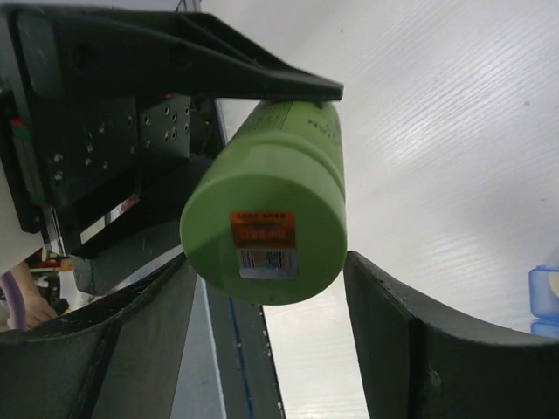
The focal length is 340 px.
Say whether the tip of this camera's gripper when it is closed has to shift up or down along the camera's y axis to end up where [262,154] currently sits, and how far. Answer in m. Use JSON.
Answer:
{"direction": "up", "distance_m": 0.036}

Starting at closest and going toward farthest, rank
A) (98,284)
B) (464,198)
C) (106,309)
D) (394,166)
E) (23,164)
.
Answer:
(106,309), (23,164), (98,284), (464,198), (394,166)

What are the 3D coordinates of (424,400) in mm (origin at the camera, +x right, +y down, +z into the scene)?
(31, 40, 72)

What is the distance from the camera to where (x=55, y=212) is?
120 millimetres

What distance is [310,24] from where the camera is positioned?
36.5cm

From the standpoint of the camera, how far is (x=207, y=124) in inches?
19.67

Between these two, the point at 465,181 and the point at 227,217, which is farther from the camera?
the point at 465,181

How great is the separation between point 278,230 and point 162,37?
72 mm

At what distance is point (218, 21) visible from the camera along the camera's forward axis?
0.17 metres

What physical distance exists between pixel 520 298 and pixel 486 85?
140 mm

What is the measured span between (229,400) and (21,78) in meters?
0.45

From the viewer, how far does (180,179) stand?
18.0 cm

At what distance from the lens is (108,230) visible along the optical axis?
0.14 metres

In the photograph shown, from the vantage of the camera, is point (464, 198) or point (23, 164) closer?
point (23, 164)

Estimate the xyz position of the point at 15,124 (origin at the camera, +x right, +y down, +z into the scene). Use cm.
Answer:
(-7.8, -2.6, 10.0)

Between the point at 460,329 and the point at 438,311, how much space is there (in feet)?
0.05

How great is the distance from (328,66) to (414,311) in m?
0.31

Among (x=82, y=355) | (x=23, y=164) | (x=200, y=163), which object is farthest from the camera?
(x=200, y=163)

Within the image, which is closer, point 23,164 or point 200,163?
point 23,164

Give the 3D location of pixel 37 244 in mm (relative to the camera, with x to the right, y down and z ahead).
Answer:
(-89, 12, 125)

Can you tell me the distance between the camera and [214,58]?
12.3 centimetres

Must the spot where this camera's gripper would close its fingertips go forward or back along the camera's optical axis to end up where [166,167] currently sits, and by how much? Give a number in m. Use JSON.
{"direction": "forward", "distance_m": 0.029}

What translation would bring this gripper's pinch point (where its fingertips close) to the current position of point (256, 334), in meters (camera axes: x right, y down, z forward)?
(-0.024, 0.127, 0.262)

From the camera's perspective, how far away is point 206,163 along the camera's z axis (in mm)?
200

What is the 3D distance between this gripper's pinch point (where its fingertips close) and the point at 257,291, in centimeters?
3.9

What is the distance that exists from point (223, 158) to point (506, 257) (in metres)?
0.20

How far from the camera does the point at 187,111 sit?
0.19 m
